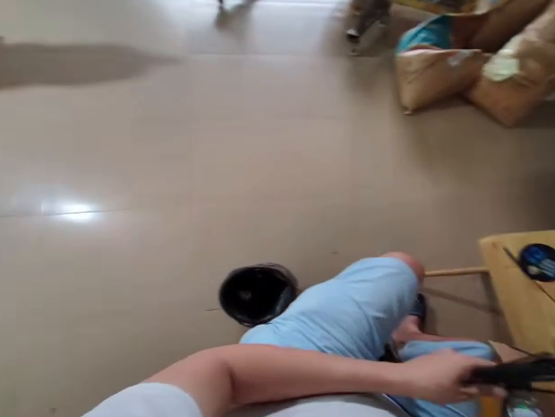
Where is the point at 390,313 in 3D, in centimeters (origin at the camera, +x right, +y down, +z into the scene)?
(20.4, 25.0, 46.2)

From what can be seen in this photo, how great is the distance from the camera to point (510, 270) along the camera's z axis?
477 millimetres

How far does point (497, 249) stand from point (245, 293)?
89.6 centimetres

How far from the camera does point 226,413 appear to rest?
0.948 feet

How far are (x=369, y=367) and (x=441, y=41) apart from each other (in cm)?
212.6

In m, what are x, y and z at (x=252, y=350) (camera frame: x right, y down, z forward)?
(-0.031, 0.239, 0.335)

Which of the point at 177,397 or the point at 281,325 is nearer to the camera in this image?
the point at 177,397

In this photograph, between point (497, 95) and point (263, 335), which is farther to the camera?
point (497, 95)

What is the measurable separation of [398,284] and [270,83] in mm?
1427

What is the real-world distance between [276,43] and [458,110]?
1.12 metres

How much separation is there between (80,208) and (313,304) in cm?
130.9

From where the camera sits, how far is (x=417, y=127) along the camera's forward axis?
67.40 inches

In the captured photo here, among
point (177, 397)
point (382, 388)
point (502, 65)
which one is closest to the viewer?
point (177, 397)

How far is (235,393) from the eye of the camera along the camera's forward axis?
29.3cm

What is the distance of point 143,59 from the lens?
56.98 inches

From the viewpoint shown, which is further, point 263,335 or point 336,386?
point 263,335

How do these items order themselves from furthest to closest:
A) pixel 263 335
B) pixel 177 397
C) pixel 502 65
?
pixel 502 65 → pixel 263 335 → pixel 177 397

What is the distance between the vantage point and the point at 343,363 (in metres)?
0.33

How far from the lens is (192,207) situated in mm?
1348

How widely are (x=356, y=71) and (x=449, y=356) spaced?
1.96 m

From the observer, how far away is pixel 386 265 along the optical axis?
51.8 cm

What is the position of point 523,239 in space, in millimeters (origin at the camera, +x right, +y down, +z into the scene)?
(479, 78, 494)

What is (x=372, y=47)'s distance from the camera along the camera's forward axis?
6.058ft
